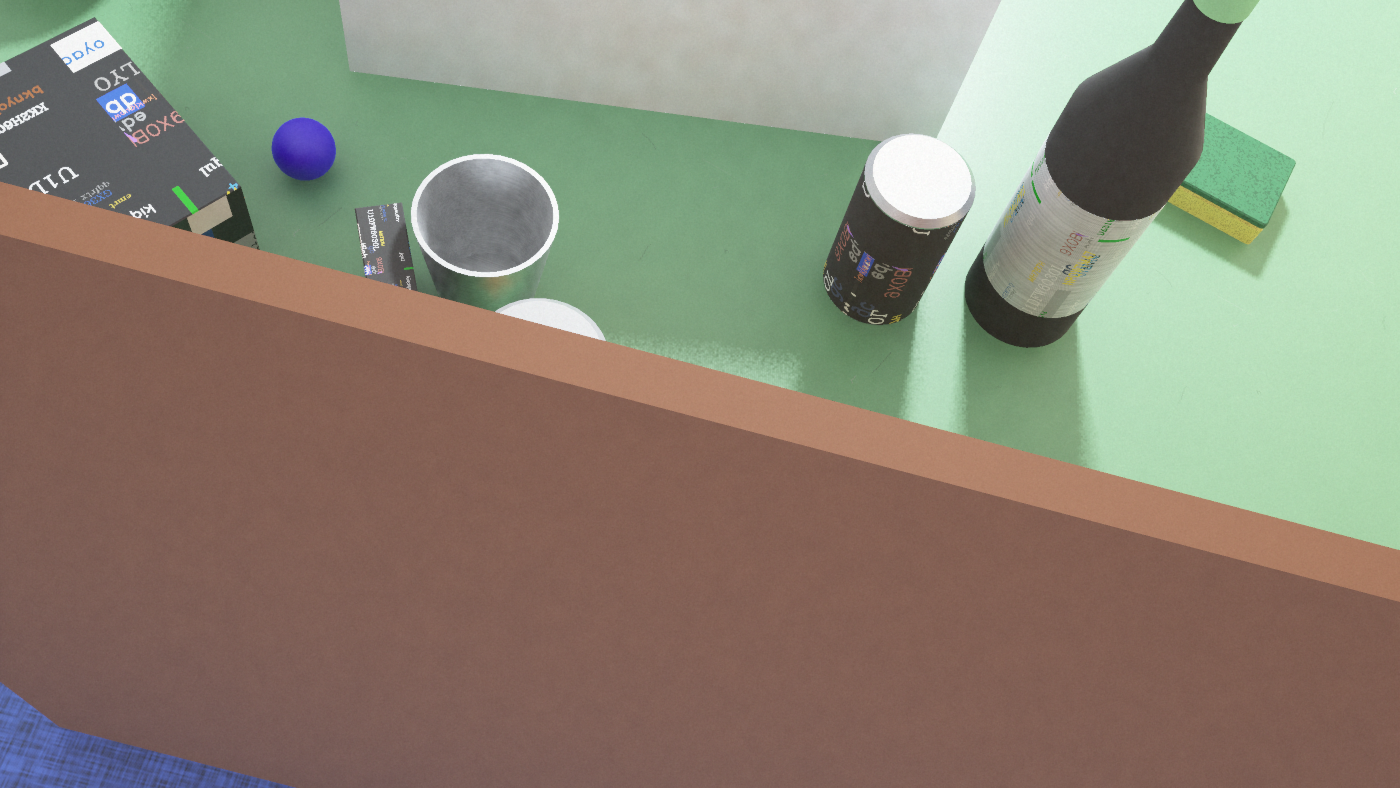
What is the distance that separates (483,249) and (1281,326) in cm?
53.4

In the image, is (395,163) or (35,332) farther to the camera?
(395,163)

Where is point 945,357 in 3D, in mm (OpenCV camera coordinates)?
(158, -23, 875)

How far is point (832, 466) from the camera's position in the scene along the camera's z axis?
486 millimetres

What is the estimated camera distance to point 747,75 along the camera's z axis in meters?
0.89

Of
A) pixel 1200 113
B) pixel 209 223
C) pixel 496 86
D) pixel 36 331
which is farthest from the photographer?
pixel 496 86

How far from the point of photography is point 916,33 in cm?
84.6

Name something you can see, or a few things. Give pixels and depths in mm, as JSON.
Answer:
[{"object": "cup", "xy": [485, 229], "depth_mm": 841}, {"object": "ball", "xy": [303, 149], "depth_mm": 839}]

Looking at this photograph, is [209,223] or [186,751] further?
[186,751]

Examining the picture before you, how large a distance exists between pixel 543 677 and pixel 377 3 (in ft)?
1.41

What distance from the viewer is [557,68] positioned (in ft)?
2.94

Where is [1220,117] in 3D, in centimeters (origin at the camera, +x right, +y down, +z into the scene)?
(38.0, -20.2, 99.5)

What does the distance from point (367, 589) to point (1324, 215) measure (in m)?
0.70

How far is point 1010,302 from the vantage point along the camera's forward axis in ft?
2.79

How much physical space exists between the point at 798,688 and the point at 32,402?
40.4 centimetres

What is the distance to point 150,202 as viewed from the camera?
754 mm

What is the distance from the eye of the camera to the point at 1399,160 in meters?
1.00

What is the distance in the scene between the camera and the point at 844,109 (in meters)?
0.92
